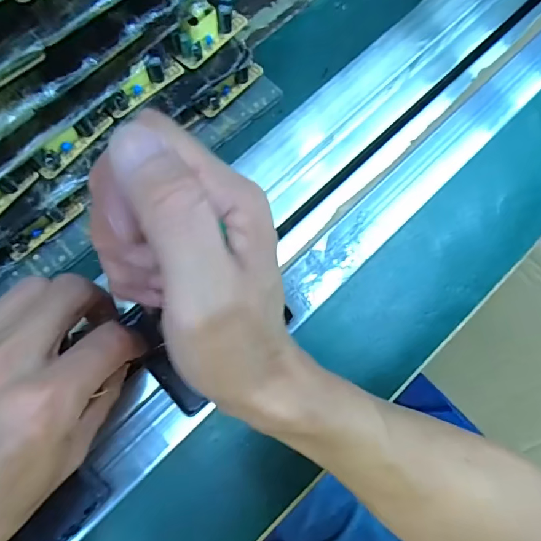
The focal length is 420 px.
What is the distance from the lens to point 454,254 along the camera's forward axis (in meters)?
0.352

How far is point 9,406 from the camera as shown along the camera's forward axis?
0.153m

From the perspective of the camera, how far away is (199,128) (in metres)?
0.348

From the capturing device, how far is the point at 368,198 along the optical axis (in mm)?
293

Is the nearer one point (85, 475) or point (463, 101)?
point (85, 475)

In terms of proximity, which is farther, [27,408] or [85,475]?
[85,475]

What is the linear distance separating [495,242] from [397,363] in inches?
5.26

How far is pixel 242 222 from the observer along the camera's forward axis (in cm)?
15.7

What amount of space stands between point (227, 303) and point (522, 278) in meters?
0.363

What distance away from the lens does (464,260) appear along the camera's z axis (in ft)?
1.150

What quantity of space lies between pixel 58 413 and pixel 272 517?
200 millimetres

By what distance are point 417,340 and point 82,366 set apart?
24.7 cm

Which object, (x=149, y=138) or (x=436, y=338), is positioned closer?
(x=149, y=138)

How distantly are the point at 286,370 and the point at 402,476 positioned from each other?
87mm

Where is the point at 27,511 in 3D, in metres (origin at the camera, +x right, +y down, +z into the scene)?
(-0.103, 0.102, 0.173)

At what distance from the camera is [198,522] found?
299 millimetres

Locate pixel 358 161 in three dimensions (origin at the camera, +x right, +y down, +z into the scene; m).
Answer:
(0.063, -0.077, 0.308)

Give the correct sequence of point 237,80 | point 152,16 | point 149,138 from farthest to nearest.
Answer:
point 237,80
point 152,16
point 149,138

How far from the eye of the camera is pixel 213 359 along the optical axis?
6.09 inches

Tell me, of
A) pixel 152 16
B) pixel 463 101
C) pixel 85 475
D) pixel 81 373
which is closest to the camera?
pixel 81 373

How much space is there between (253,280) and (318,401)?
0.074 metres

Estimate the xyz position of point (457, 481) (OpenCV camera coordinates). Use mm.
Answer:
(98, 111, 221)

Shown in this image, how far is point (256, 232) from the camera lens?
0.160m
